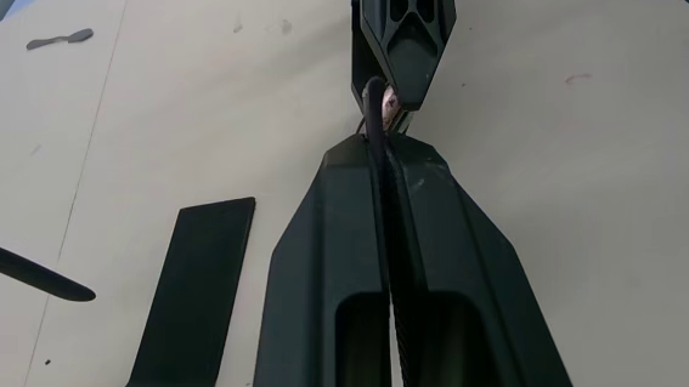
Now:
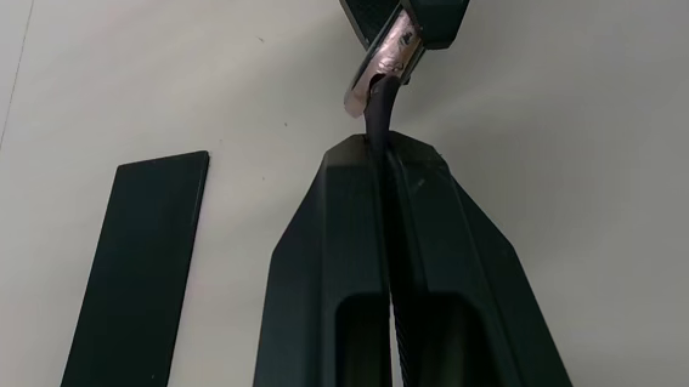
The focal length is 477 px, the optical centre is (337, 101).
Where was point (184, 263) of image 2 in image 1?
[233, 282]
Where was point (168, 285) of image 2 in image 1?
[220, 299]
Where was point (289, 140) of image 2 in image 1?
hidden
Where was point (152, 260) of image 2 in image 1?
[207, 281]
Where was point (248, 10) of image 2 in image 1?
[288, 91]
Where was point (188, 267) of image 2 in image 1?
[237, 285]
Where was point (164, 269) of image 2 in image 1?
[217, 287]
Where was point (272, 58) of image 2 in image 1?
[307, 129]
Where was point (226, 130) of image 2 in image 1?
[269, 182]
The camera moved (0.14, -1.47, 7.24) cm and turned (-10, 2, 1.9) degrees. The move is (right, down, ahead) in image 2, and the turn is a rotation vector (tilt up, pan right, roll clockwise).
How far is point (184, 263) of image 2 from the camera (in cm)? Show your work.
Same point in image 1: (233, 282)
Lens distortion: small
Without the rotation = (233, 282) rotated by (10, -2, -1.9) degrees = (225, 196)
Disparity in y = 196 - 263 = -67 px
Pixels from centre = 196 - 101 = 95 px
Depth = (focal length * move down - pixels from centre * move ahead) / disparity = (477 * (-1.47) - 95 * 7.24) / (-67) = (-701.19 - 687.8) / (-67) = -1388.99 / (-67) = 20.7 cm
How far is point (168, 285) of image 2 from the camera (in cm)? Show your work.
Same point in image 1: (220, 299)
Lens distortion: small
Without the rotation = (220, 299) rotated by (10, -2, -1.9) degrees = (214, 212)
Disparity in y = 212 - 285 = -73 px
Pixels from centre = 212 - 101 = 111 px
Depth = (focal length * move down - pixels from centre * move ahead) / disparity = (477 * (-1.47) - 111 * 7.24) / (-73) = (-701.19 - 803.64) / (-73) = -1504.83 / (-73) = 20.6 cm
